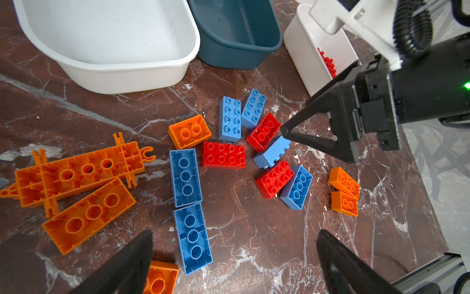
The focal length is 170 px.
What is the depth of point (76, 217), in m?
0.152
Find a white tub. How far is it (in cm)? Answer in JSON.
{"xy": [123, 46], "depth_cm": 23.5}
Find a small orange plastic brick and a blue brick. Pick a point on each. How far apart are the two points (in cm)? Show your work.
Small orange plastic brick: at (190, 132), depth ≈ 22.1 cm
Blue brick: at (183, 161), depth ≈ 21.2 cm
Offset in the image plane ≈ 3.7 cm
Depth offset = 22.1 - 21.2 = 0.9 cm
Total distance = √(offset in the image plane² + depth offset²) = √(3.7² + 0.9²) = 3.8 cm
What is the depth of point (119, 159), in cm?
18.3
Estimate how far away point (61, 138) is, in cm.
18.0
